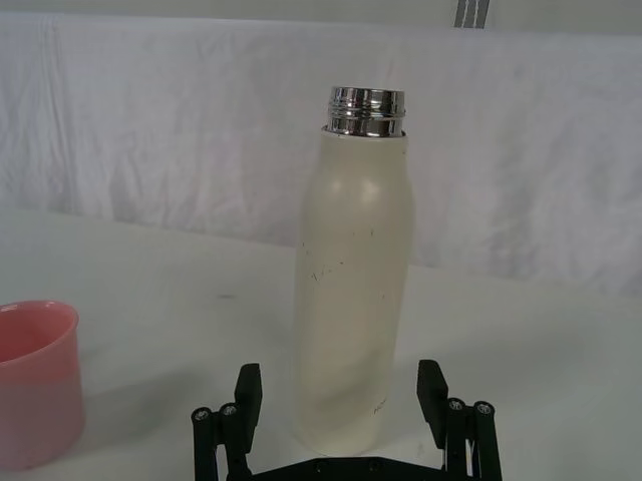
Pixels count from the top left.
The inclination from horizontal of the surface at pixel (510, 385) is 0 degrees.
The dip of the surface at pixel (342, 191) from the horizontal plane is 70 degrees.
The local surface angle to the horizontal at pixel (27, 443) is 83 degrees.
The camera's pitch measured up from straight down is 69 degrees.
